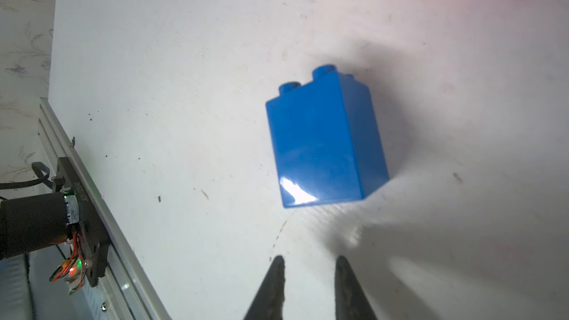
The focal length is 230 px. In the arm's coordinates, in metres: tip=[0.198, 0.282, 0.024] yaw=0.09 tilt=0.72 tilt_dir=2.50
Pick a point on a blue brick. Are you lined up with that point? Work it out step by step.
Blue brick: at (326, 139)
Going straight down, the gripper lands at: (327, 250)
Gap right in the picture ≈ 0.016 m
Gap up in the picture ≈ 0.050 m
Picture right, in the arm's axes = (cos(yaw), sin(yaw)) = (cos(0.09), sin(0.09)) = (0.996, 0.090)
Picture up, in the arm's axes = (-sin(yaw), cos(yaw)) = (-0.090, 0.996)
Move = gap right × picture right + gap up × picture up = 0.016 × (0.996, 0.090) + 0.050 × (-0.090, 0.996) = (0.011, 0.051) m
Goal = tip + move = (0.198, 0.282) + (0.011, 0.051) = (0.209, 0.333) m
Distance to move = √(0.011² + 0.051²) = 0.052 m
Lined up (within 0.02 m)? 0.052 ≥ 0.02, so no
